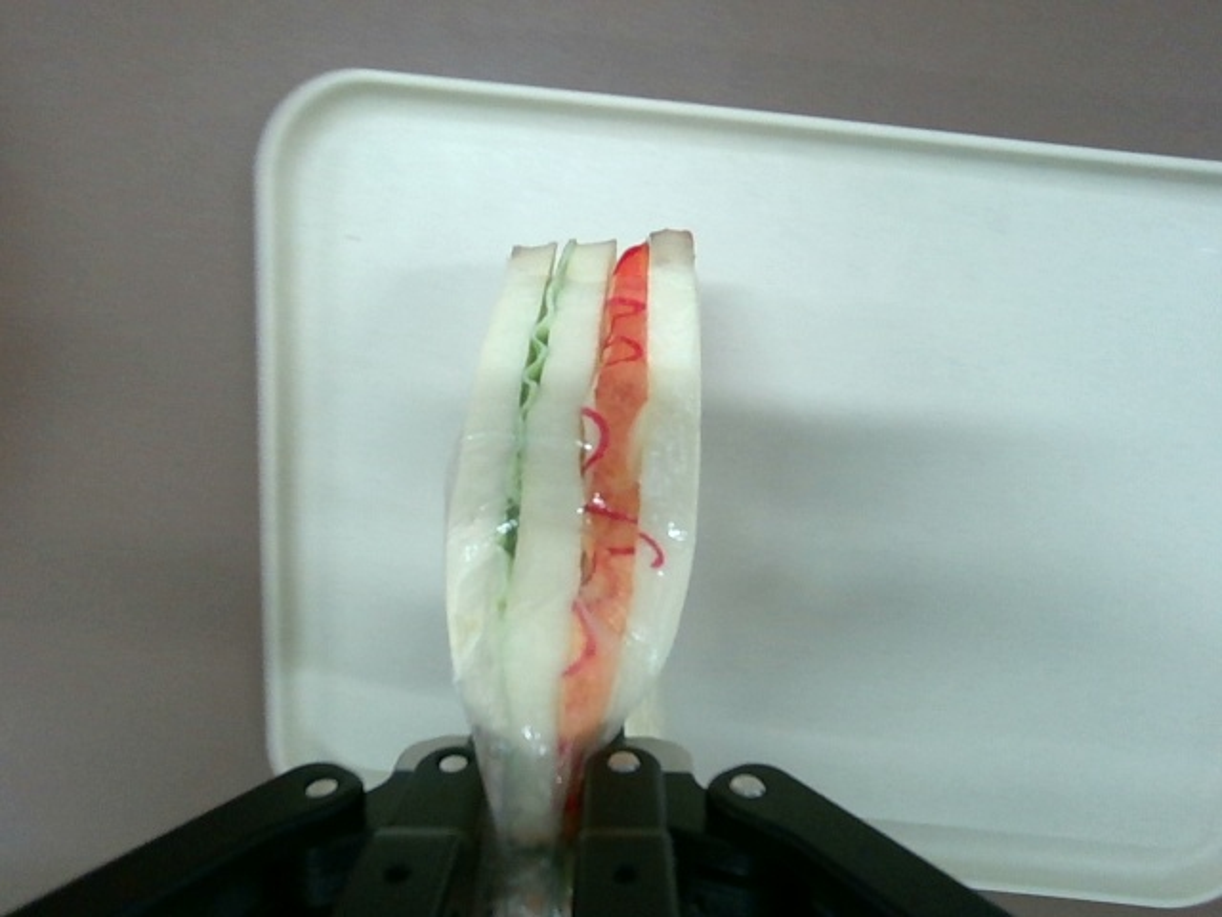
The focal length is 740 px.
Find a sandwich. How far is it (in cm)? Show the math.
Pixel: (571, 516)
Endpoints: (444, 566), (689, 577)
Apparent size = √((689 - 444)² + (577 - 566)²) = 245 px
Physical size ≈ 4.4 cm
Depth = focal length × physical size / apparent size = 740 × 4.4 / 245 = 13.3 cm
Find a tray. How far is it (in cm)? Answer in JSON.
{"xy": [955, 478], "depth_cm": 25.6}
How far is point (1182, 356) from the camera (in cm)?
24.5
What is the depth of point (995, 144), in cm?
22.8
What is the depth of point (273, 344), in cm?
24.7
